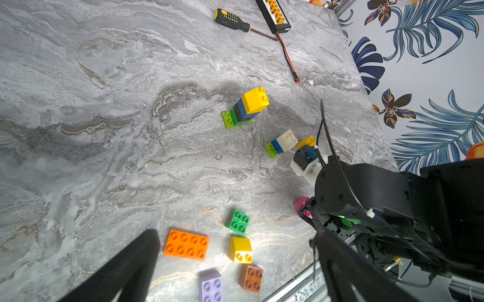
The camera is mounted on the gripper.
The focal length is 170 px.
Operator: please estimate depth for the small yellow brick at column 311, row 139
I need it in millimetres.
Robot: approximately 416 millimetres
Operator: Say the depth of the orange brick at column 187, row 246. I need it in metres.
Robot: approximately 0.259 metres
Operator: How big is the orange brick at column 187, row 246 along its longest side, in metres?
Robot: approximately 0.062 metres
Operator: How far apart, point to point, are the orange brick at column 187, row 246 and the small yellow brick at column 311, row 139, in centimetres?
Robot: approximately 34.1 centimetres
